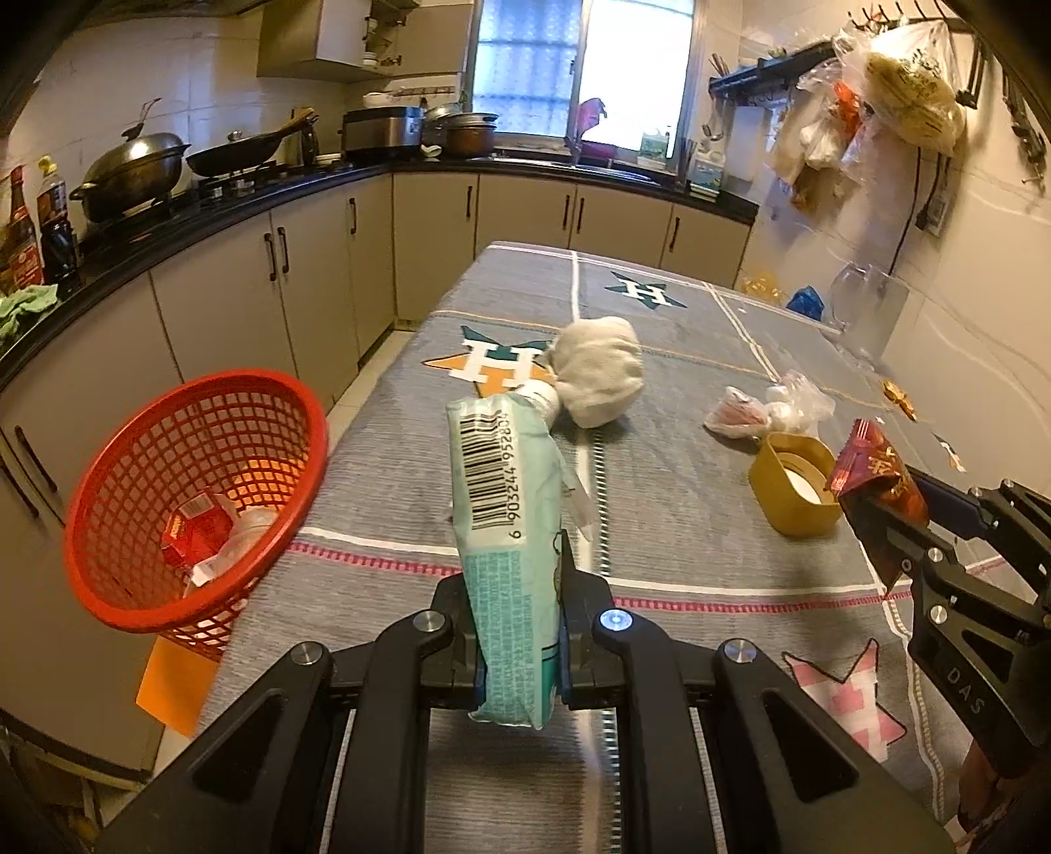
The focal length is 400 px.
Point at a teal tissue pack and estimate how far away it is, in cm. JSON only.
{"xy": [510, 525], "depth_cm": 7.7}
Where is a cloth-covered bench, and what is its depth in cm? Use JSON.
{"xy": [690, 525], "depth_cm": 20.2}
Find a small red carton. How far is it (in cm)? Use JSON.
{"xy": [197, 532], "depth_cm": 25.0}
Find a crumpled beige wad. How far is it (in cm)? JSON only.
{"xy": [601, 368], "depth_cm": 22.4}
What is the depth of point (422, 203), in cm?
137.1
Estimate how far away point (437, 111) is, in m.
1.367
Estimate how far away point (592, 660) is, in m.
0.070
